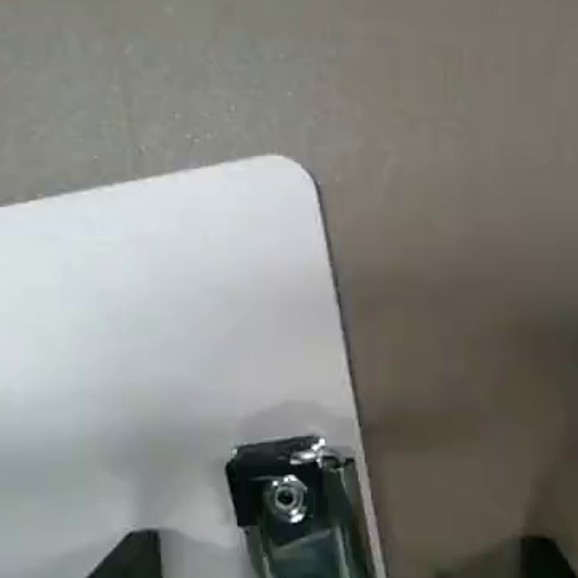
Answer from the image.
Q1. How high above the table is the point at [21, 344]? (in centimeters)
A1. 0.0

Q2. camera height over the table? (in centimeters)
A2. 13.4

